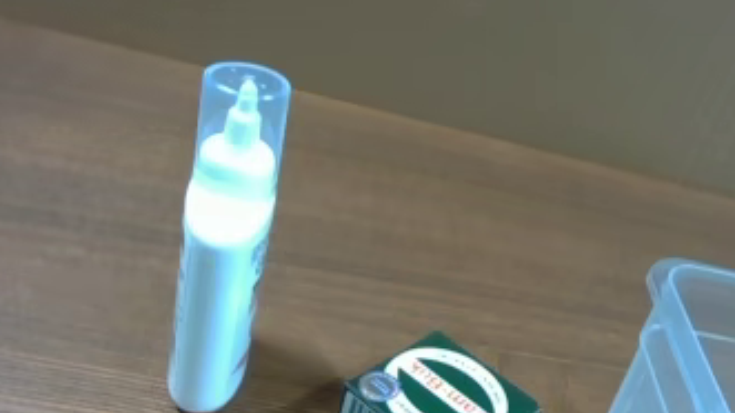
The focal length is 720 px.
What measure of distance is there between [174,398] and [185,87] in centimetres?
32.0

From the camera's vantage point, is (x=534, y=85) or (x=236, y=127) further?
(x=534, y=85)

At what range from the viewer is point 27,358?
12.40 inches

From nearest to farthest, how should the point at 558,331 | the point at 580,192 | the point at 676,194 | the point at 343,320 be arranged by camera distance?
the point at 343,320 → the point at 558,331 → the point at 580,192 → the point at 676,194

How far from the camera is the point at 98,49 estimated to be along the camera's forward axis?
1.946 feet

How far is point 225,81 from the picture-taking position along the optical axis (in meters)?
0.258

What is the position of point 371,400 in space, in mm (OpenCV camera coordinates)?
(2, 80, 296)

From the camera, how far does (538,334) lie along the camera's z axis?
0.395 metres

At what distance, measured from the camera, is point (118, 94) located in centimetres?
53.8

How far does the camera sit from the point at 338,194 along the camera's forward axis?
483 millimetres

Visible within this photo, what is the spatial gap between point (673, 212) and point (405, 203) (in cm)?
24.0

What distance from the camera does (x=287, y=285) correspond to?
1.277 feet

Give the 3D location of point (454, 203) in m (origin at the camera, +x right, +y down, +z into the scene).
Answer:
(0.062, -0.002, 0.503)

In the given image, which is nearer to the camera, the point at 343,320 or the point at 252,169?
the point at 252,169

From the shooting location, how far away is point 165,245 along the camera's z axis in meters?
0.400

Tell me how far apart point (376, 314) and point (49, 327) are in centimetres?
15.1

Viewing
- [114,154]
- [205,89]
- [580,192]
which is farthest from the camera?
[580,192]

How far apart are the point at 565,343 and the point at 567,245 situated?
0.361 feet

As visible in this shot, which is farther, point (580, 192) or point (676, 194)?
point (676, 194)

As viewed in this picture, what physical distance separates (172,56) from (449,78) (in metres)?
0.223

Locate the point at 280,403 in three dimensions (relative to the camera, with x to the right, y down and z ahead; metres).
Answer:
(-0.037, 0.086, 0.319)

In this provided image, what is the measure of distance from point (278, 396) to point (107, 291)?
0.334 ft

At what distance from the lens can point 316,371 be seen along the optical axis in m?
0.339
